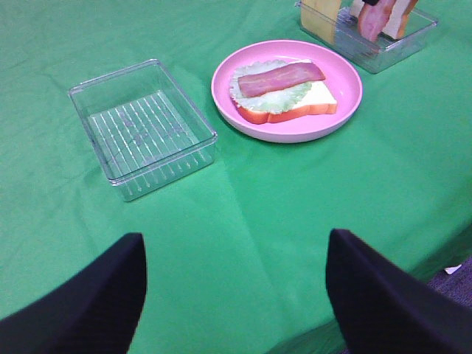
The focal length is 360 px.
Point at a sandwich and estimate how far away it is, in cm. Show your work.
Location: (271, 91)
Edges: (232, 98), (324, 83)
Size in pixels = sqrt((324 - 232)^2 + (98 - 83)^2) = 93 px
Actual size: about 13.5 cm
Depth = focal length * actual size / size in pixels = 360 * 13.5 / 93 = 52.3 cm
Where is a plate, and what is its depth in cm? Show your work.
Location: (343, 81)
Edges: (212, 91), (361, 91)
Size in pixels = 361 - 212 = 149 px
Actual size: about 20.7 cm
Depth = focal length * actual size / size in pixels = 360 * 20.7 / 149 = 50.0 cm
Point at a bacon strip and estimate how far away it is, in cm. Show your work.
Location: (254, 85)
Edges: (239, 88), (319, 68)
Size in pixels = sqrt((319 - 239)^2 + (88 - 68)^2) = 82 px
Actual size: about 12.5 cm
Depth = focal length * actual size / size in pixels = 360 * 12.5 / 82 = 54.9 cm
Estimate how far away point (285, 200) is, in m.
0.423
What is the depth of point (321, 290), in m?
0.354
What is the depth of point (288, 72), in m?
0.528
